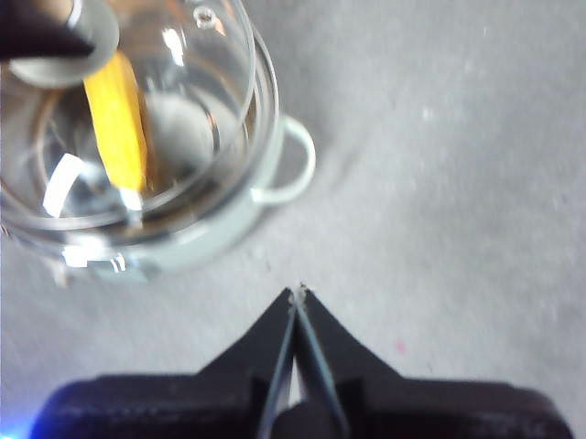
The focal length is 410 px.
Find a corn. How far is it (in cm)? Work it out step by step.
Location: (117, 120)
Opposite edges: (96, 136), (143, 126)
Size in pixels = √((143 - 96)² + (136 - 126)²) = 48 px
Real size ≈ 3.8 cm
Depth = focal length × real size / size in pixels = 410 × 3.8 / 48 = 32.5 cm
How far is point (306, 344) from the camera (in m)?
0.10
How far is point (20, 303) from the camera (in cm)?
39.3
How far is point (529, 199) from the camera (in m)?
0.47
